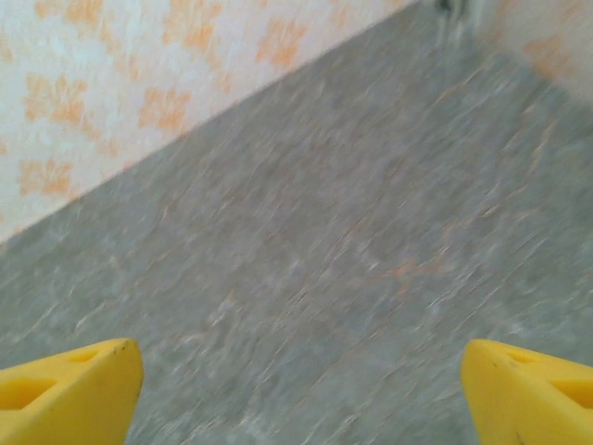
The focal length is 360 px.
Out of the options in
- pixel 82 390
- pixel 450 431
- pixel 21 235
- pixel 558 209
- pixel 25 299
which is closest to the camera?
pixel 82 390

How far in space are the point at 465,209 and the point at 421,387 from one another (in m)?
0.136

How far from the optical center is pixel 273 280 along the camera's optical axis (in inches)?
11.58

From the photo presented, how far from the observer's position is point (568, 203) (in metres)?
0.262

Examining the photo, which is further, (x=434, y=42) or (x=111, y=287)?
(x=434, y=42)

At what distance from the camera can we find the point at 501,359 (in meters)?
0.079

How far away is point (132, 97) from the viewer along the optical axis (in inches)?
13.98

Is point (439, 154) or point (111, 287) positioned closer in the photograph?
point (439, 154)

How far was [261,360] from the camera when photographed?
0.266 meters

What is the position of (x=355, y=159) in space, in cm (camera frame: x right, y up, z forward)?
(5.0, 5.4, 33.0)

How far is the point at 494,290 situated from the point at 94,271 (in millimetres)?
347

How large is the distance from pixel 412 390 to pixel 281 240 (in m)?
0.150

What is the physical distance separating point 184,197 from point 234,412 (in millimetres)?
204

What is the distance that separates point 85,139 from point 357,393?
1.137 feet

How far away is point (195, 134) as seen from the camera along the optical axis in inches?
15.85

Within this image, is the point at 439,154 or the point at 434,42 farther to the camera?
the point at 434,42

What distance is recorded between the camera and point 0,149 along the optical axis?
0.337 m

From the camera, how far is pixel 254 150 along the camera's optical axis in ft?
1.205

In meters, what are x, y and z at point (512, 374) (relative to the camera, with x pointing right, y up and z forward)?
(0.043, -0.031, 0.073)

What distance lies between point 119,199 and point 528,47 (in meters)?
0.460

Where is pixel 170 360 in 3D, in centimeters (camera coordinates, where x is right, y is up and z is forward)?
(-10.3, -11.1, 28.5)

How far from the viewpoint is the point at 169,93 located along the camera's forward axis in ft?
1.209

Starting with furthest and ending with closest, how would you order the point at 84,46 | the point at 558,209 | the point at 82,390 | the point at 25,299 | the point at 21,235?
the point at 21,235
the point at 25,299
the point at 84,46
the point at 558,209
the point at 82,390
